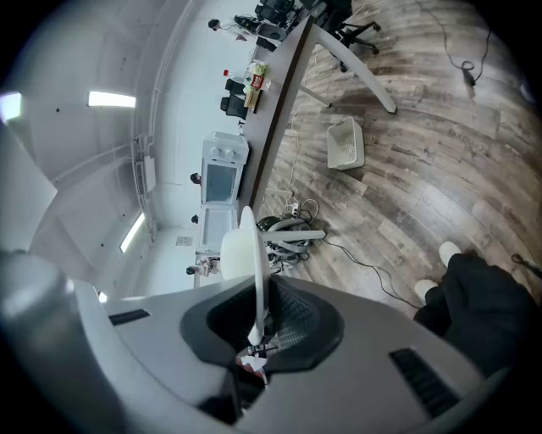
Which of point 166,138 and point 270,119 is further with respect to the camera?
point 166,138

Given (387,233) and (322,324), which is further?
(387,233)

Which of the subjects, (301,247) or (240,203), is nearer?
(240,203)

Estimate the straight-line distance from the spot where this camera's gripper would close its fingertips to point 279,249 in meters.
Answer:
1.179

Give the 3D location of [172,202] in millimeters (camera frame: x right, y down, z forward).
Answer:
(-3433, -427, 3856)

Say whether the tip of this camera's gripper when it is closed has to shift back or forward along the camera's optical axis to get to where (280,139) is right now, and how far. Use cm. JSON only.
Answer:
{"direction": "forward", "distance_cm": 38.5}

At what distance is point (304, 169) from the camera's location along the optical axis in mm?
1457

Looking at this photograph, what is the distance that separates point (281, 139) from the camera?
1.613 ft

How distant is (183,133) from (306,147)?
11.373ft

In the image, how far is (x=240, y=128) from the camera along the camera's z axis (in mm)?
3148

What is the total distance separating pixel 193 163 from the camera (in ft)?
11.140

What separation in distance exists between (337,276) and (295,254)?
1.794ft

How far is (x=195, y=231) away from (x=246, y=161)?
481.3 centimetres

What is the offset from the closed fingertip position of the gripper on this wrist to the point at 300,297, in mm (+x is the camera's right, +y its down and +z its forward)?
(26, -1, -35)

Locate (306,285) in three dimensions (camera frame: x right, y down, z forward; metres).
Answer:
(0.027, 0.054, 0.088)

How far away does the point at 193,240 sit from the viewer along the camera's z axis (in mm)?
4213

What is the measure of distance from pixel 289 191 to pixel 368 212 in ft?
3.347

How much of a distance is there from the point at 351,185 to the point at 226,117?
11.910ft

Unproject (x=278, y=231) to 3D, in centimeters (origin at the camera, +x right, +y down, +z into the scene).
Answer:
(5.9, 13.0, 93.9)

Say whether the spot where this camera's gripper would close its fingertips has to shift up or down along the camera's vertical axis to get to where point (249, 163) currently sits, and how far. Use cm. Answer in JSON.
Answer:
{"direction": "up", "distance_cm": 33.6}

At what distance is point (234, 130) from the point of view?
3.172 metres

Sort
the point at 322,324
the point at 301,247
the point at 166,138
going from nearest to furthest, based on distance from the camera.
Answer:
1. the point at 322,324
2. the point at 301,247
3. the point at 166,138

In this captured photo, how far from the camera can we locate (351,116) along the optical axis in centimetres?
83.3

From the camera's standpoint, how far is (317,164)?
1.260m

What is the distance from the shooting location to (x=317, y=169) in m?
1.261

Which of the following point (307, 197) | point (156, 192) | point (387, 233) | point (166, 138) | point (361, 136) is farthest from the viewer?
point (156, 192)

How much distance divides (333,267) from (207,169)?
121.5 centimetres
